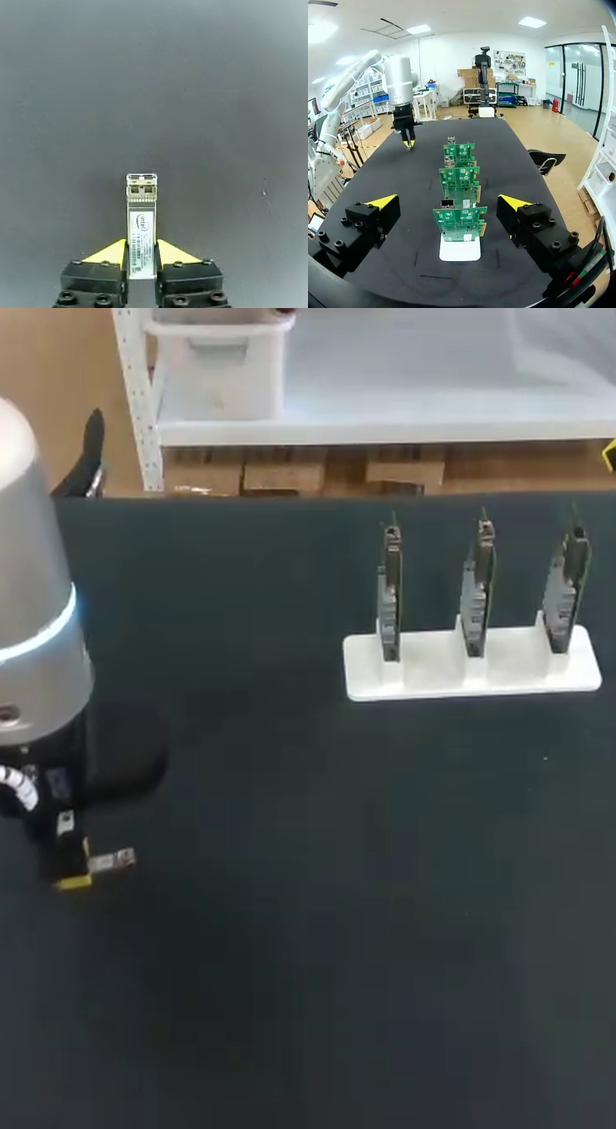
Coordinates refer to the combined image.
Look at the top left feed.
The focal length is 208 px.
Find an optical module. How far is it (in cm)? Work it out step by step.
Location: (141, 208)
Edges: (127, 226), (155, 226)
Apparent size = 155 - 127 = 28 px
True size ≈ 1.4 cm
Depth = focal length × true size / apparent size = 208 × 1.4 / 28 = 10.4 cm
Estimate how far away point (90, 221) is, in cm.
10.8
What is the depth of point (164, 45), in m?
0.11
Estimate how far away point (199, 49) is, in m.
0.11
